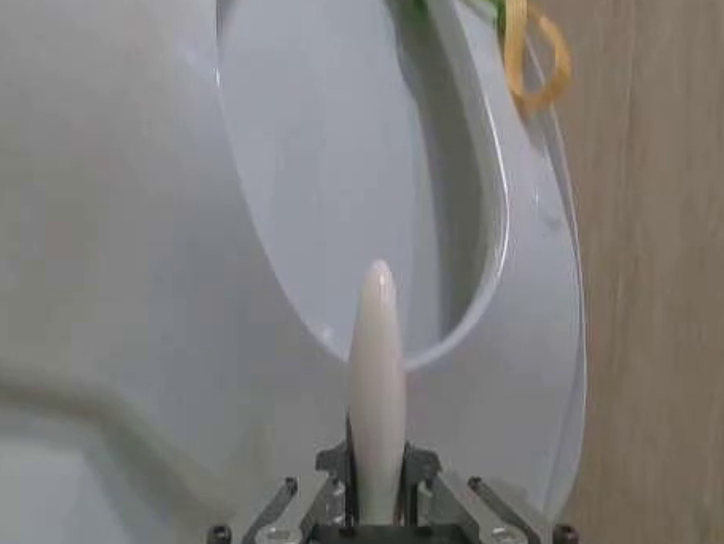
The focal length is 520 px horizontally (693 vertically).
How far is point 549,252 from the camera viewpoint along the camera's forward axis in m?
0.354

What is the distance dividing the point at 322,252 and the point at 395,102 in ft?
0.414

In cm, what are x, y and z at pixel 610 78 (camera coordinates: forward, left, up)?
(75.1, -35.6, 20.8)

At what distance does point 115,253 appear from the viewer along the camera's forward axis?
20.1cm

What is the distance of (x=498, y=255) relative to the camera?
326 millimetres

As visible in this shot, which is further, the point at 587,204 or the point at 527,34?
the point at 587,204

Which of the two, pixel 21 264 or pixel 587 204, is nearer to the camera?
pixel 21 264

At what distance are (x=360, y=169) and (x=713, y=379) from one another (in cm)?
43.8

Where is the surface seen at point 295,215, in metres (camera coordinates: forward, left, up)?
(0.323, 0.042, 0.026)

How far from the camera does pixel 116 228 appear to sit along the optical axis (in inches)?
7.89

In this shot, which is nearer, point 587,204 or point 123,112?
point 123,112

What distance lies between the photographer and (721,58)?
628mm

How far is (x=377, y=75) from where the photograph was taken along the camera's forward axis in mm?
400

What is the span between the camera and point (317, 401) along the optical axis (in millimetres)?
250

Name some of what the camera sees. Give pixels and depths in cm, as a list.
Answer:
- lid [304,155]: 33.9 cm

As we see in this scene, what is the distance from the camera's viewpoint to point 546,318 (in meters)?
0.340

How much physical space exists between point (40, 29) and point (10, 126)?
0.095ft

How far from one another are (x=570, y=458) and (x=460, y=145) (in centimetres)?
18.6
